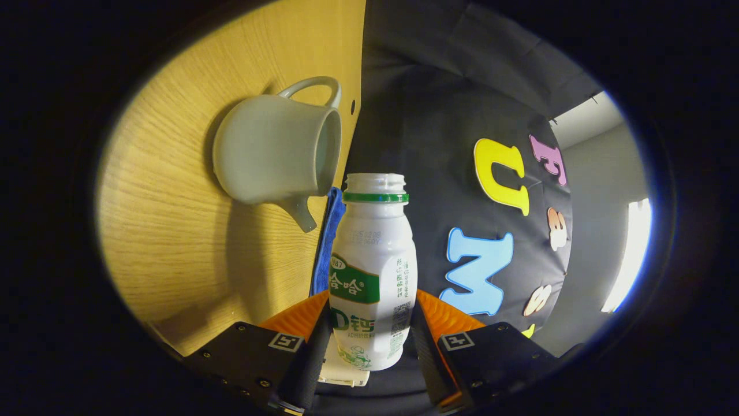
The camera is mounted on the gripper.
Query: If I drew a straight line from the surface at (362, 195) to the surface at (366, 149), how long would it be? (in centimeters) Digits only.
Result: 59.3
Query: Which is the closer of the two, the surface at (426, 278) or the surface at (366, 149)?
Result: surface at (426, 278)
Query: How far does the surface at (423, 119) lie from the point of view of this shot? (in centimeters) Digits only.
Result: 60.6
Query: From this vantage point, how far off is the surface at (481, 96)? (in centimeters) Digits only.
Result: 56.0
Query: Please report how much more distance separates the camera from the surface at (294, 300) than from the surface at (362, 195). (in centimeters) Digits only.
Result: 15.3
Query: Please report the distance between the lens and the surface at (433, 303). (in centimeters) Digits only.
Result: 10.7
Query: The surface at (294, 300) to the surface at (423, 119), how far? (in centimeters) Digits only.
Result: 74.7
